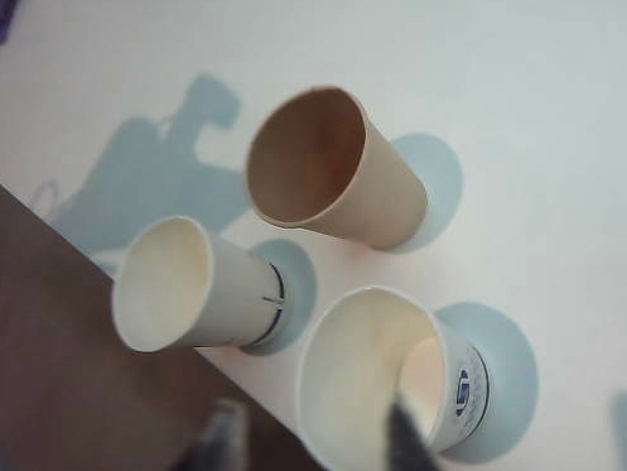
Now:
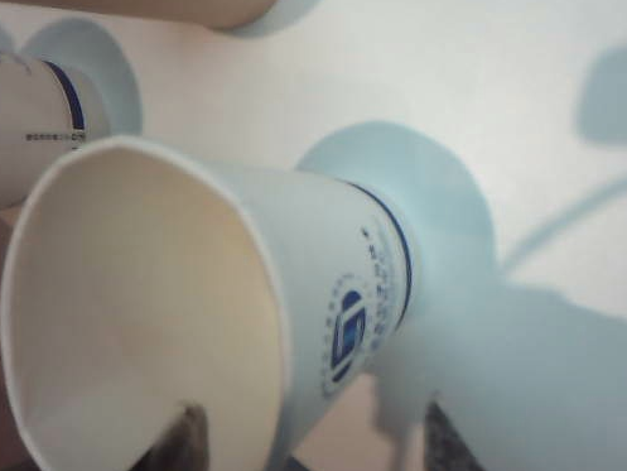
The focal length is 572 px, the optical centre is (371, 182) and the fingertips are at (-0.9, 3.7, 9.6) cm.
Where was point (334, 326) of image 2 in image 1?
[458, 382]
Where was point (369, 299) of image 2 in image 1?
[470, 382]
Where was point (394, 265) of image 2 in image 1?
[481, 374]
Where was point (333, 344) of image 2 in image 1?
[458, 391]
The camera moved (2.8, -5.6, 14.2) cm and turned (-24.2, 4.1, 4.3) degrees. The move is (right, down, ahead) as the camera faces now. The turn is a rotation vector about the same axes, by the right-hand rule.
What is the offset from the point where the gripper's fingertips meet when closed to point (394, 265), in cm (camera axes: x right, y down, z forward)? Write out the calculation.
Match in image 1: (481, 374)
Lens distortion: small
Corrected for the turn = (481, 374) rotated by (24.2, -4.1, -4.3) degrees = (439, 118)
Shift in y = 118 - 265 = -147 px
Pixels from centre = 118 - 182 = -64 px
Depth = (focal length * move down - pixels from centre * move ahead) / shift = (572 * (-5.6) - (-64) * 14.2) / (-147) = (-3203.2 - (-908.8)) / (-147) = -2294.4 / (-147) = 15.6 cm
Right of the camera = (x - centre x) * depth / focal length = (394 - 371) * 15.6 / 572 = 0.6 cm
Down from the camera = (y - centre y) * depth / focal length = (265 - 182) * 15.6 / 572 = 2.3 cm
Offset = (right, down, depth) - fingertips = (0.6, 2.3, 15.6) - (-0.9, 3.7, 9.6) = (1.5, -1.4, 6.0) cm
If I closed now, would that point be between the fingertips? no
